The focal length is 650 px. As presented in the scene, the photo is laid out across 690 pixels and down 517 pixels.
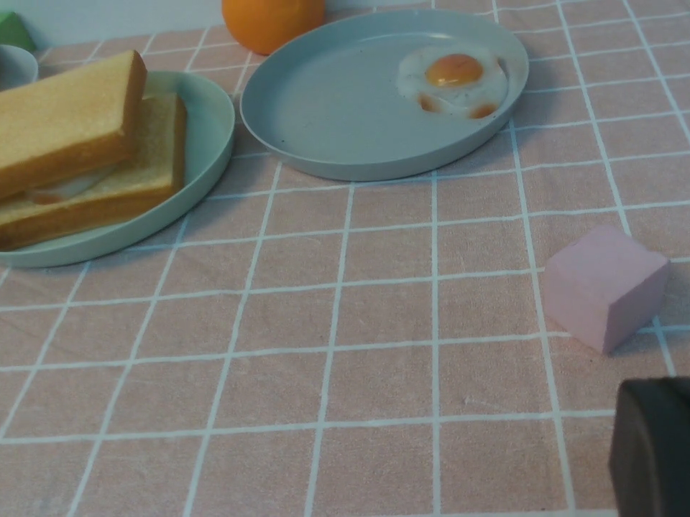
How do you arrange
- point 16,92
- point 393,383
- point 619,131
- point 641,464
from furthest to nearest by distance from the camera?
point 16,92
point 619,131
point 393,383
point 641,464

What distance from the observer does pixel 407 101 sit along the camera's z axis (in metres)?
0.43

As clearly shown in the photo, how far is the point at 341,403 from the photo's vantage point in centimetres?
27.7

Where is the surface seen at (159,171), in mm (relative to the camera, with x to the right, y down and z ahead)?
(-108, -51, 395)

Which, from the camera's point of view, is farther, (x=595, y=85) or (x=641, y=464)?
(x=595, y=85)

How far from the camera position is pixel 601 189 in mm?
339

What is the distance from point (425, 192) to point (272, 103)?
14.9 centimetres

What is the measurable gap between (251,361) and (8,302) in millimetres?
152

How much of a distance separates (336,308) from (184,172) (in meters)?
0.16

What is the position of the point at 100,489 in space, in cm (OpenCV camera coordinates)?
(-9.8, 9.3, 27.2)

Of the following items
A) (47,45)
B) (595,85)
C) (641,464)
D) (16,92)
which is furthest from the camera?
(47,45)

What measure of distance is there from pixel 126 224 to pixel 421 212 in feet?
0.52

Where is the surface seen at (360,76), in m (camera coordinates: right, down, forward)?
(0.011, -0.130, 0.468)

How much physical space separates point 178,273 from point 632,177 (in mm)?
249

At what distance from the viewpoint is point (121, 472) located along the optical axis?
0.905ft

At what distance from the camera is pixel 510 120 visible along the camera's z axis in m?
0.40

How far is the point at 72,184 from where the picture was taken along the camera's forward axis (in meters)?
0.39

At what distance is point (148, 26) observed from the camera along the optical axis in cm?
58.9

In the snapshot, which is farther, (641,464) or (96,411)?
(96,411)

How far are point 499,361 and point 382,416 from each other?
56 millimetres

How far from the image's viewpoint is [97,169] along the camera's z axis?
0.40m

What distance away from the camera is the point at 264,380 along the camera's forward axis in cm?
29.4

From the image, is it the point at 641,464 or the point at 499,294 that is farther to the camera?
the point at 499,294
